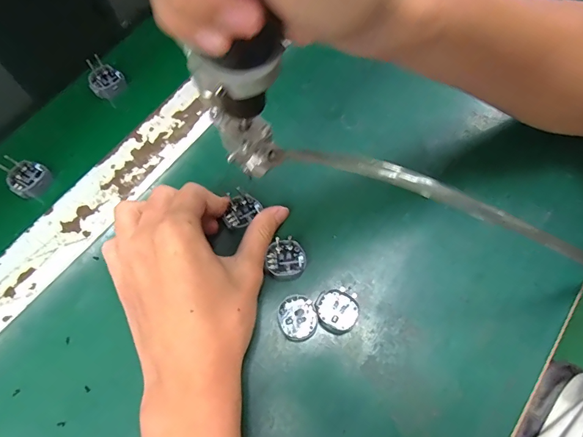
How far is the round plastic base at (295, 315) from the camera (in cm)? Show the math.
Opposite edges: (297, 294), (297, 342)
True span ≈ 3.2 cm
Apparent span = 342 - 294 = 48 px
Focal length ≈ 400 px
Depth = focal length · true span / apparent span = 400 · 3.2 / 48 = 26.7 cm
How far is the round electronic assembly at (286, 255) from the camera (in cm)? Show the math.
Opposite edges: (288, 236), (287, 279)
True span ≈ 3.0 cm
Apparent span = √((288 - 287)² + (279 - 236)²) = 43 px
Depth = focal length · true span / apparent span = 400 · 3.0 / 43 = 27.9 cm
